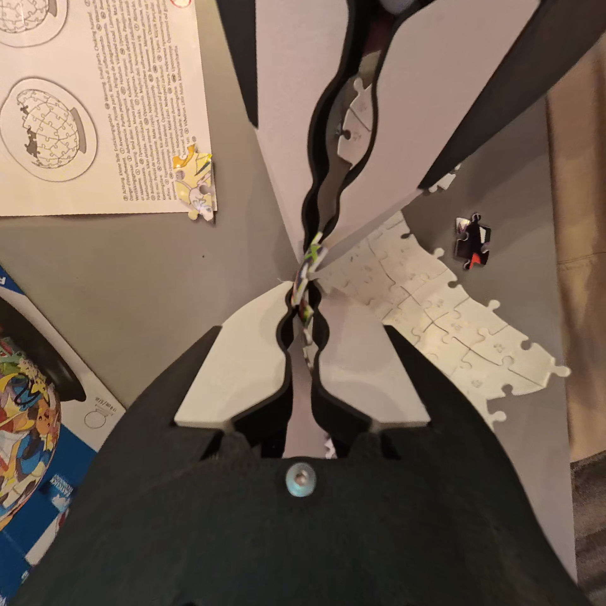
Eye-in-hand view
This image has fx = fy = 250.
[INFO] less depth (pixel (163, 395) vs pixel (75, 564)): Pixel (75, 564)
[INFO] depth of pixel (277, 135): 8.4 cm
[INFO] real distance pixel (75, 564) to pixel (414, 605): 5.1 cm
